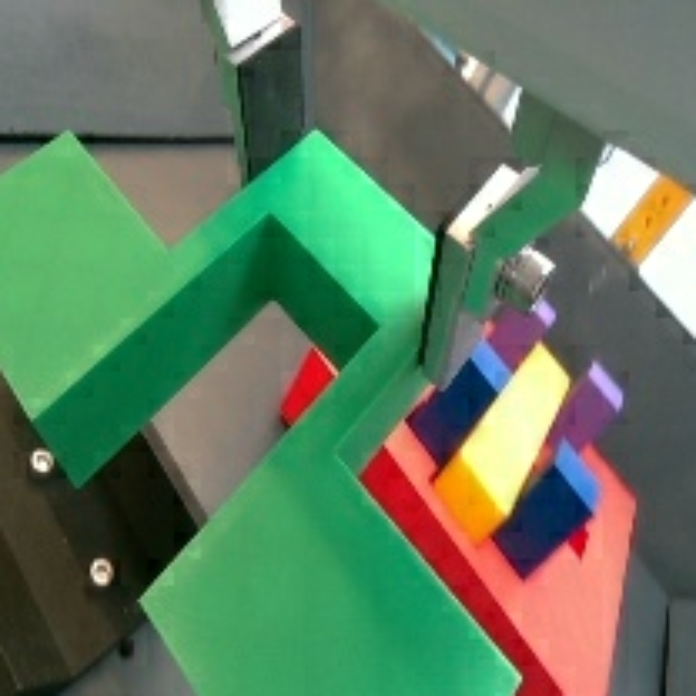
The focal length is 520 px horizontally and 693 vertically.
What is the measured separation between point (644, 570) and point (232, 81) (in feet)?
1.801

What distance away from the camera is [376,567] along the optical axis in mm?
108

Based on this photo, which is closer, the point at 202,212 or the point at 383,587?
the point at 383,587

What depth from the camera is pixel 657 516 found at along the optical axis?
20.38 inches

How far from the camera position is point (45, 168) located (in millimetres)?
150

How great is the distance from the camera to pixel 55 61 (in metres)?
0.374

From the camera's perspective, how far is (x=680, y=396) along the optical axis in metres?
0.500

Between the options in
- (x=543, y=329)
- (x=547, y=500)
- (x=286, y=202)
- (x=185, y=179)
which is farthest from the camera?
(x=185, y=179)

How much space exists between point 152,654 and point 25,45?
32.3cm

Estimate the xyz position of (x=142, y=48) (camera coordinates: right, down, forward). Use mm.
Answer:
(-173, -189, 435)

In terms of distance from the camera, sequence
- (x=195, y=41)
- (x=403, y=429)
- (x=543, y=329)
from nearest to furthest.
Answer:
(x=403, y=429), (x=543, y=329), (x=195, y=41)

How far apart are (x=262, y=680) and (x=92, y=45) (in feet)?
1.369

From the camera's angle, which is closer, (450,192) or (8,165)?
(8,165)

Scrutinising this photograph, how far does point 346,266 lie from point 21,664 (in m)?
0.154

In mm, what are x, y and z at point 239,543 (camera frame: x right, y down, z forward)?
(-23, 31, 108)

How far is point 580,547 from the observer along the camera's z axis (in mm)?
388

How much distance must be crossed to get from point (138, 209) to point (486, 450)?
285 millimetres

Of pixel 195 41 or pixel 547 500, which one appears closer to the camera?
pixel 547 500

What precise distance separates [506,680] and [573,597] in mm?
271

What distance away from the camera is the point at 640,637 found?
1.500 ft

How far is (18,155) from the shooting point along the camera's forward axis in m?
0.354

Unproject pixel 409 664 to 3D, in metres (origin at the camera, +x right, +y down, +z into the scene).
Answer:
(0.012, 0.046, 0.101)

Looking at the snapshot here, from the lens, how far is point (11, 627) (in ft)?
0.592
